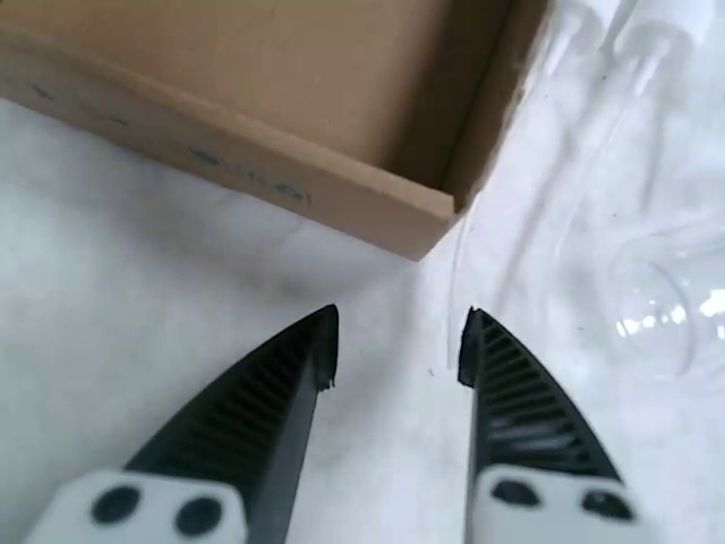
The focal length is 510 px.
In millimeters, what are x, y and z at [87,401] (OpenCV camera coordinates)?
(-85, 38, 152)

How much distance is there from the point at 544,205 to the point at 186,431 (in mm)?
127

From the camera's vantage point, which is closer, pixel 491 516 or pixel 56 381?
pixel 491 516

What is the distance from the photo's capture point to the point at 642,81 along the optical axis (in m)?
0.176

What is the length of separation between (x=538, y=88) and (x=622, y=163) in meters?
0.038

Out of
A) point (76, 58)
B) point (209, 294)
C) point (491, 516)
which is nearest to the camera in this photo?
point (491, 516)

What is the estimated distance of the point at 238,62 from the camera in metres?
0.172

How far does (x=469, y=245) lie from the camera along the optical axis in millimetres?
164

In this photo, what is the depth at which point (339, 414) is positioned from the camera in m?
0.153

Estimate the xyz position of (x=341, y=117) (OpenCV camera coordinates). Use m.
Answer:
(-0.010, -0.052, 0.170)

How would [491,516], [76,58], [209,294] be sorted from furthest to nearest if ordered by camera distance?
1. [209,294]
2. [76,58]
3. [491,516]

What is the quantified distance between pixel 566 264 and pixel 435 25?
0.308 feet

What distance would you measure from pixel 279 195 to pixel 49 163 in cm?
8.0

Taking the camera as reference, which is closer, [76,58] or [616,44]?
[76,58]

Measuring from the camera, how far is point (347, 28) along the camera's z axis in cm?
17.7

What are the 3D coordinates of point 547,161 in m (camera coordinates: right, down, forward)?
(0.058, -0.037, 0.170)

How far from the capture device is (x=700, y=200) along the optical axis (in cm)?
17.0

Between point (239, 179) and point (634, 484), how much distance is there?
0.482 feet

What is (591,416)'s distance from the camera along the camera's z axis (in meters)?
0.155

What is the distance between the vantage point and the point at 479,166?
0.116 m

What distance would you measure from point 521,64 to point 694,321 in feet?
0.331

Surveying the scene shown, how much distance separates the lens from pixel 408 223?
124 millimetres

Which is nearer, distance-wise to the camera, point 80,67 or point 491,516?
point 491,516
